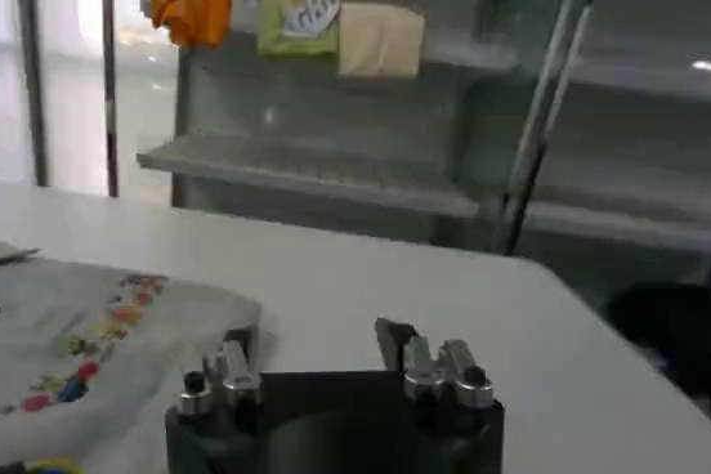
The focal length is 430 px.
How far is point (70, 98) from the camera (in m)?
1.688
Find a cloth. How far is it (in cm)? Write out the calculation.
Pixel: (380, 28)
Edges: (340, 39), (422, 43)
Size in pixels = sqrt((422 - 340)^2 + (43 - 39)^2) = 82 px
Physical size: about 19.0 cm
Depth = focal length * physical size / size in pixels = 430 * 19.0 / 82 = 99.6 cm
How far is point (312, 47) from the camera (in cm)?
98.1
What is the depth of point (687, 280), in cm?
148.8
